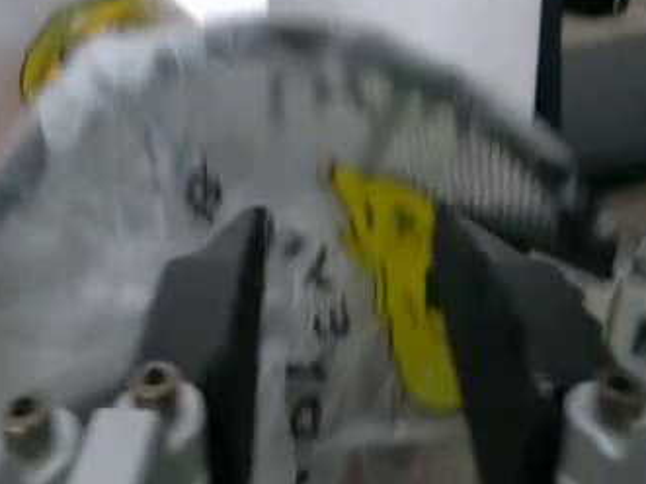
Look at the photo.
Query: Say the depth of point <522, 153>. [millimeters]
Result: 217 mm
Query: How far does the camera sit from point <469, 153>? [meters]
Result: 0.218 m
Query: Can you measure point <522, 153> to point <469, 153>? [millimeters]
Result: 17 mm
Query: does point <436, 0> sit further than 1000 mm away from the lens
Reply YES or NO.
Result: NO
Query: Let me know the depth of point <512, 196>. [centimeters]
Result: 21.9 cm
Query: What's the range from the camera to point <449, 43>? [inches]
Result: 24.2 in
